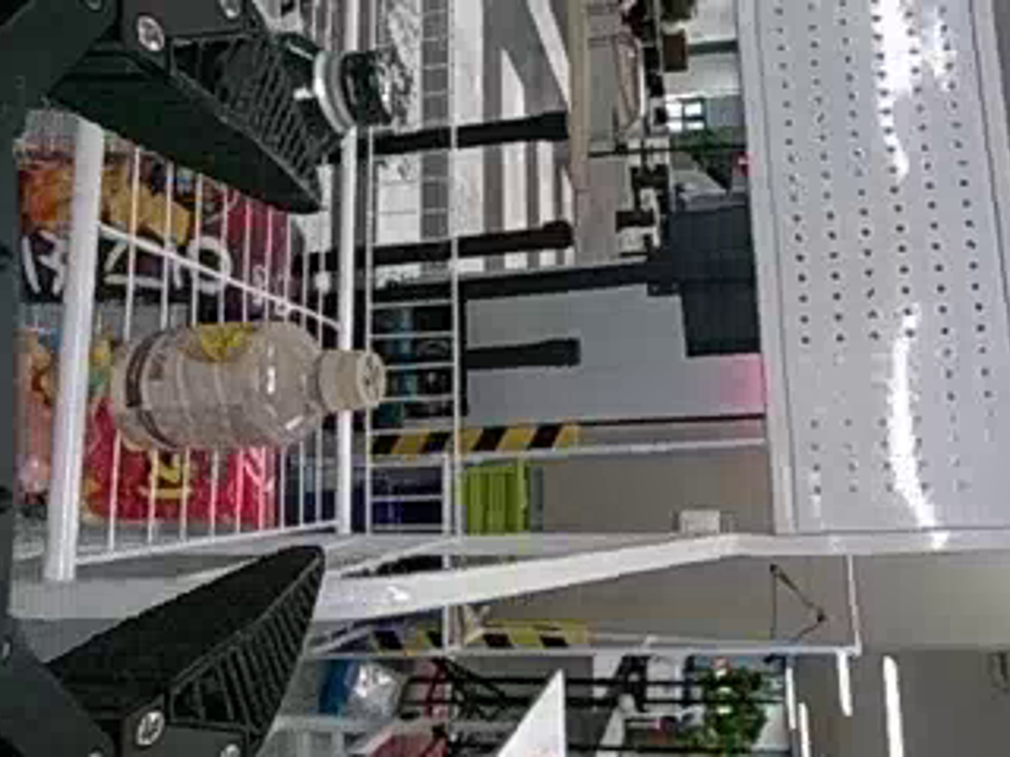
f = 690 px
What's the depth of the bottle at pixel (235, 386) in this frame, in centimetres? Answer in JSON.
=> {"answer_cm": 32.0}
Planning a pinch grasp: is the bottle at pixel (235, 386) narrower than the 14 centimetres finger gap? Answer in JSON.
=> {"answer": true}
